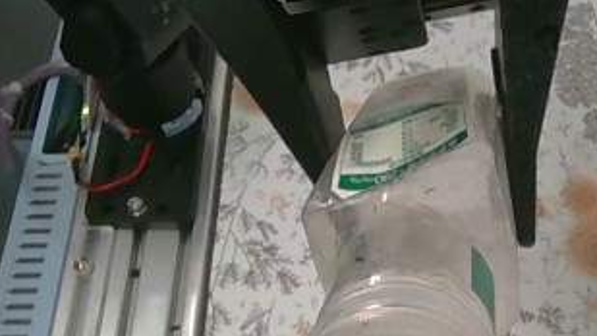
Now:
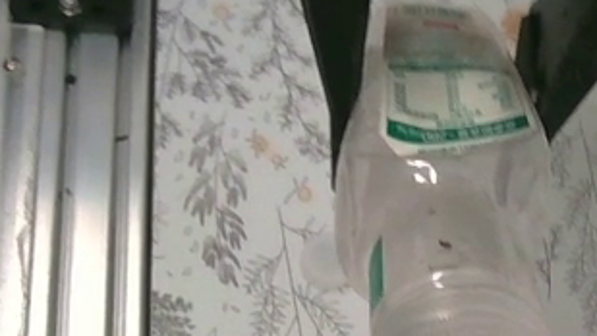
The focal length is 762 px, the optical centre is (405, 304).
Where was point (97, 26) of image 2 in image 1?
[161, 223]
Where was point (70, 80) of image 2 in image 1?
[134, 274]
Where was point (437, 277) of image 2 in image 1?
moved
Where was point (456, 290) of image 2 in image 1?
moved
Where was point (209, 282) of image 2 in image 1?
out of view
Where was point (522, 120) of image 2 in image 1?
moved
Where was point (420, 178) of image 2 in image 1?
moved
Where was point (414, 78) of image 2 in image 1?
moved
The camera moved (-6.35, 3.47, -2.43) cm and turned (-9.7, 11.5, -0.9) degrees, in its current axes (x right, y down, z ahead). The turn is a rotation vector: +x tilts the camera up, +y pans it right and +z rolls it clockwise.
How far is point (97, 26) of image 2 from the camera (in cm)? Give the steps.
Same point in image 1: (161, 223)
Lens distortion: small
With the camera's turn undone = (161, 223) rotated by (9.7, -11.5, 0.9) degrees = (-32, 68)
Shift in x = -32 − 97 = -129 px
Pixels from centre = -32 − 405 = -437 px
Depth = (focal length × move right − pixels from centre × move ahead) / shift = (762 × (-6.35) − (-437) × (-2.43)) / (-129) = (-4838.7 − 1061.91) / (-129) = -5900.61 / (-129) = 45.7 cm
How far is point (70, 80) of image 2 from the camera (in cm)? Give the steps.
Same point in image 1: (134, 274)
Lens distortion: small
With the camera's turn undone = (134, 274) rotated by (9.7, -11.5, 0.9) degrees = (-62, 126)
Shift in x = -62 − 70 = -132 px
Pixels from centre = -62 − 405 = -467 px
Depth = (focal length × move right − pixels from centre × move ahead) / shift = (762 × (-6.35) − (-467) × (-2.43)) / (-132) = (-4838.7 − 1134.81) / (-132) = -5973.51 / (-132) = 45.3 cm
